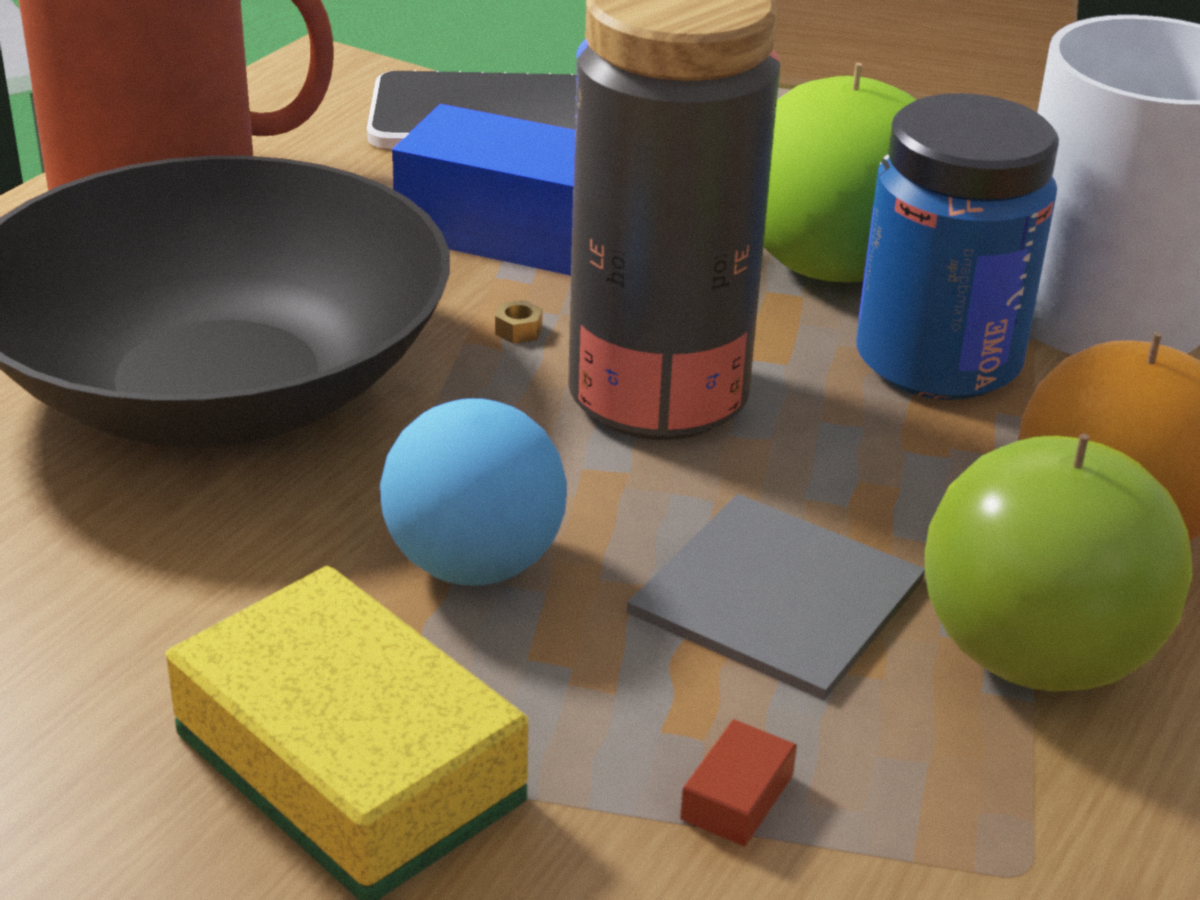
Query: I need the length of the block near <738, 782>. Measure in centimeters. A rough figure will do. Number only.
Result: 3
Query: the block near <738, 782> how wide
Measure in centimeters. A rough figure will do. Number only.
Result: 2
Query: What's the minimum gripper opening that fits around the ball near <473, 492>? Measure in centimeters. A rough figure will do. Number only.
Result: 6
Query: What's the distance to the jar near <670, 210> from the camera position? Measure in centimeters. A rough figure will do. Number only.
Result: 59
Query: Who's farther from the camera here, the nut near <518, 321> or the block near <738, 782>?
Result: nut
